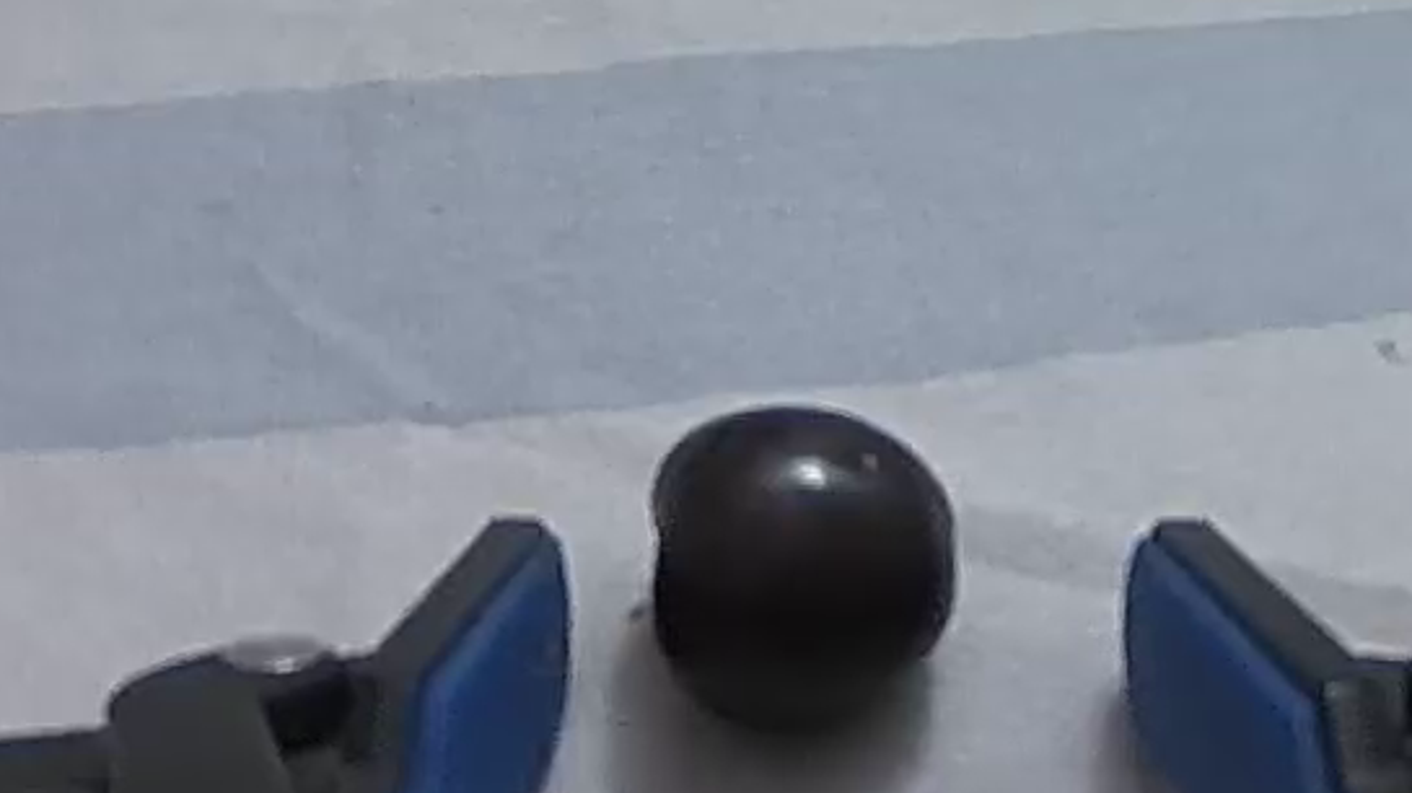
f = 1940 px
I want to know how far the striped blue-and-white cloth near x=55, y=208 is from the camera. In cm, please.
Roughly 20.7 cm.
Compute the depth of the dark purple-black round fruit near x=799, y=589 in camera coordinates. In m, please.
Roughly 0.147 m.
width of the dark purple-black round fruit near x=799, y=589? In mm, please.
Roughly 24 mm.
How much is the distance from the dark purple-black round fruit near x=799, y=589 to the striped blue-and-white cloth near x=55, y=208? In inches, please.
Roughly 4.3 in.
